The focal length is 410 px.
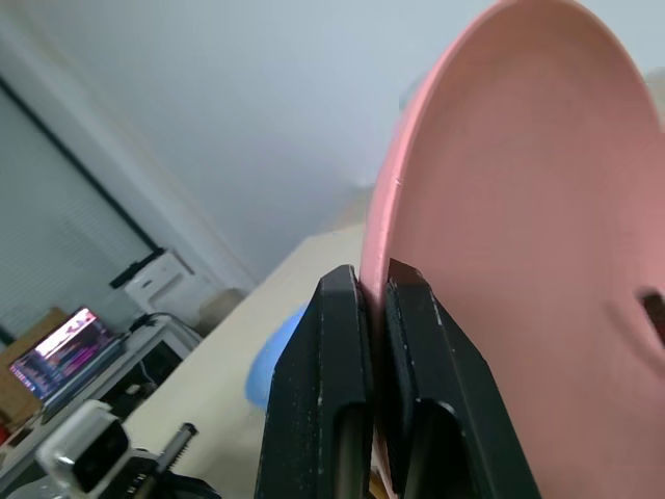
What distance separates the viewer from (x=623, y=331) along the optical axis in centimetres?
17.2

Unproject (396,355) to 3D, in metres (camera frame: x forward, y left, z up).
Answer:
(0.068, -0.011, -0.018)

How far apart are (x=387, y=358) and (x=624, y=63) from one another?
0.511ft

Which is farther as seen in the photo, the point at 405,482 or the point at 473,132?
the point at 473,132

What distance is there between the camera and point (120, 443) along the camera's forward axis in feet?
0.94

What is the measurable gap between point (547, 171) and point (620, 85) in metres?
0.05

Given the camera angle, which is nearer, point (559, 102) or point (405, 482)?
point (405, 482)

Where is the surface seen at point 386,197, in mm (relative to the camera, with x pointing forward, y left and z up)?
(83, -12, 11)

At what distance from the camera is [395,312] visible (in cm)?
7.2

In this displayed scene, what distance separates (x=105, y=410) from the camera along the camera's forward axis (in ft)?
0.94

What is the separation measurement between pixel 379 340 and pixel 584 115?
0.14m

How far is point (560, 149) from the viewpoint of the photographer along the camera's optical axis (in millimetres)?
157

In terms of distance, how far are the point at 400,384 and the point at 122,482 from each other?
0.29m

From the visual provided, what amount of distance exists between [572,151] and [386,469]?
0.14 meters

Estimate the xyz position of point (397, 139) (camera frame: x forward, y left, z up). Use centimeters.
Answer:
(8.9, -1.5, 2.4)

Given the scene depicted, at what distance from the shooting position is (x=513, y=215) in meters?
0.14

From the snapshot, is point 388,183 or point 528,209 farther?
point 528,209

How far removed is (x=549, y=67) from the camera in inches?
5.56

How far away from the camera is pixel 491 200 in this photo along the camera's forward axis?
13.2cm

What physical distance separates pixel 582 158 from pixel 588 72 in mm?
33

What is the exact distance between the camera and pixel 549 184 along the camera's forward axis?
6.04 inches
